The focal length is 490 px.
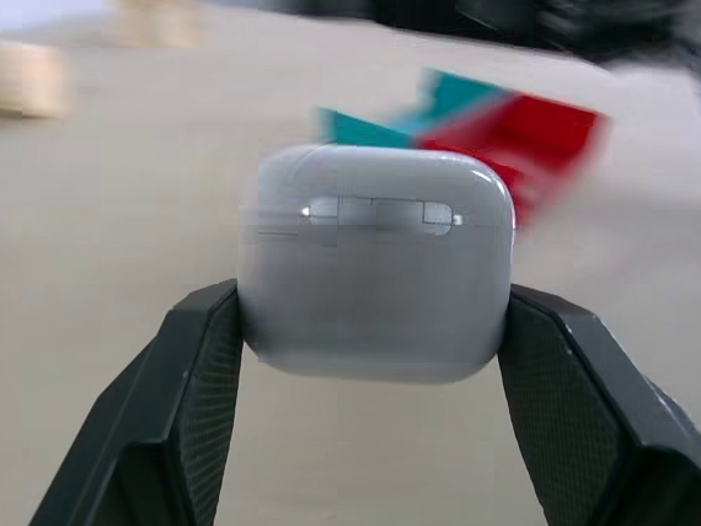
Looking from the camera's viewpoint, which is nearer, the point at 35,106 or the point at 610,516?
the point at 610,516

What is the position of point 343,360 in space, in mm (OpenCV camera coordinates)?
(-1, 18, 91)

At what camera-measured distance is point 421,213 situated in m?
0.088

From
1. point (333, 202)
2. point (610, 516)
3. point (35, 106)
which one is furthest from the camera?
point (35, 106)

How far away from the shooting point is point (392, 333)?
8.9 centimetres

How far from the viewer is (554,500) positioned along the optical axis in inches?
2.82

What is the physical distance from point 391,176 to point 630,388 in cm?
5.0

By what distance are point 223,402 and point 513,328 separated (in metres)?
0.054

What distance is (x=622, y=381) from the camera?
6.4cm

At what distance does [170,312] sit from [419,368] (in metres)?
0.046

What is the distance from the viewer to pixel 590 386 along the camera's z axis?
64mm

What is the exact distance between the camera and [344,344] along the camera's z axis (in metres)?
0.090

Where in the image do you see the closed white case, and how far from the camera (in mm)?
[378,258], 88 mm

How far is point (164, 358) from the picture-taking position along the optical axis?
6.8 cm

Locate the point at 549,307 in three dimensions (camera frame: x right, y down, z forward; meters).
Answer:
(0.033, 0.008, 0.082)

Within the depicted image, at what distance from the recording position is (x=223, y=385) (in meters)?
0.081

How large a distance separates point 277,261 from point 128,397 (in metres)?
0.035

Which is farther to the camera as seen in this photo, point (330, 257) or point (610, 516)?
point (330, 257)
